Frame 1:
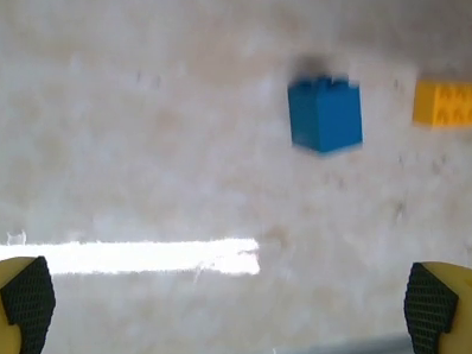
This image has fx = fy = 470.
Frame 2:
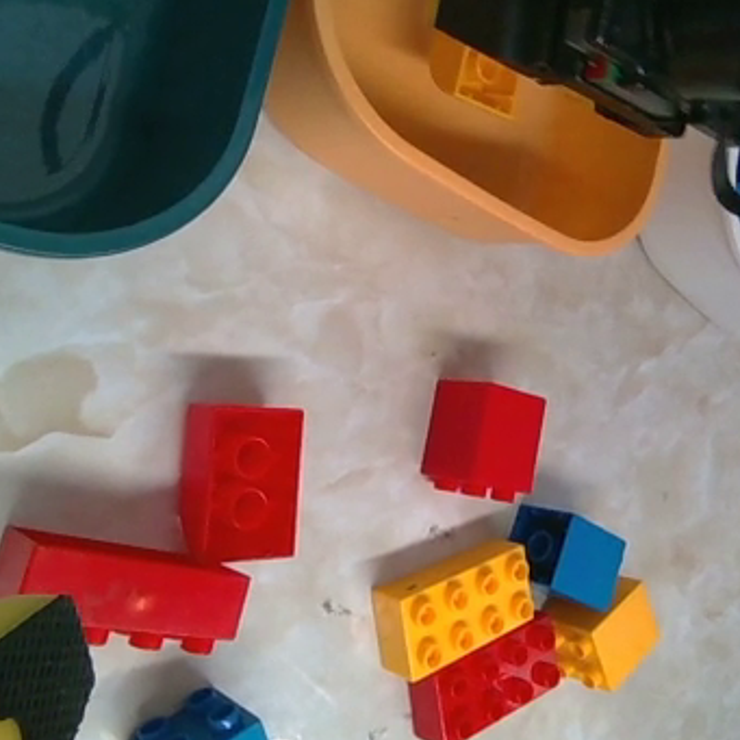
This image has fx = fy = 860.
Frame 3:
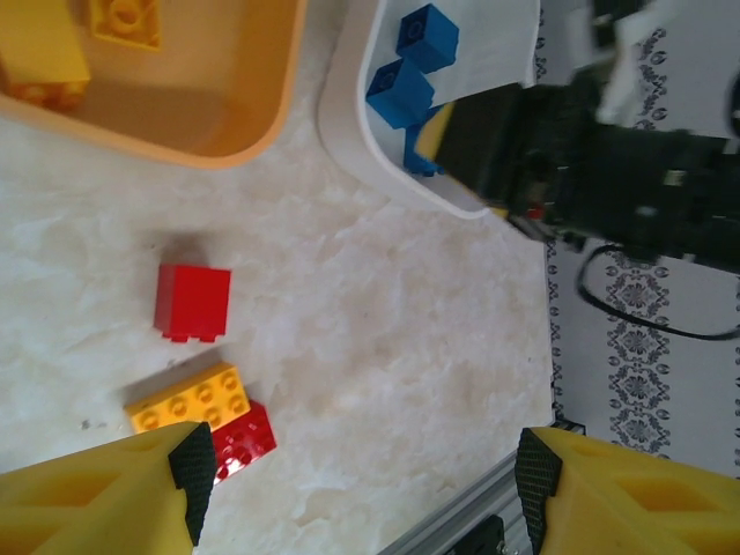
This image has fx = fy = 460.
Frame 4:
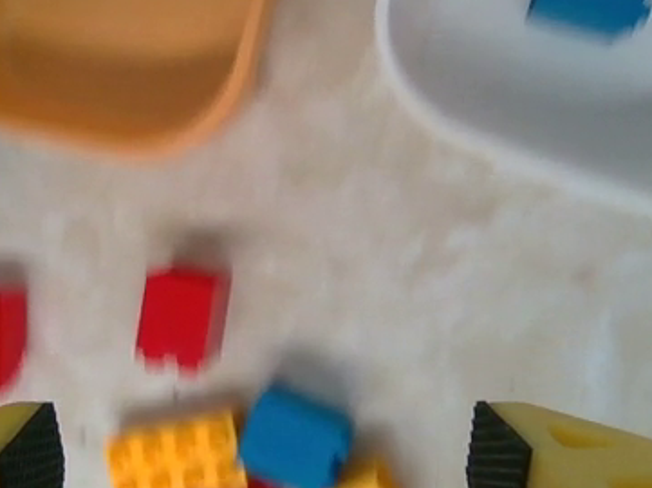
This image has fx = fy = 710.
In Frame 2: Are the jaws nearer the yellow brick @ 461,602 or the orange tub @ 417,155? the orange tub
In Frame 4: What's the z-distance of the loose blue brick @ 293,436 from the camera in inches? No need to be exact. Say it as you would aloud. twelve inches
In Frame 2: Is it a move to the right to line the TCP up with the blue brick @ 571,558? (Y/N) Y
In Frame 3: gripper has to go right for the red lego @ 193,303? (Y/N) N
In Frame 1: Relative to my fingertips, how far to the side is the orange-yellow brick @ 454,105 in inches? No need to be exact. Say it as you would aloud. six inches to the right
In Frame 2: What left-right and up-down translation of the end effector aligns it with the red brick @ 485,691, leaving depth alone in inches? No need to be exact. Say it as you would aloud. zero inches to the right; eight inches down
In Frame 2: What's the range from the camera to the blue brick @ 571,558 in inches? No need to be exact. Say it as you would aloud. fourteen inches
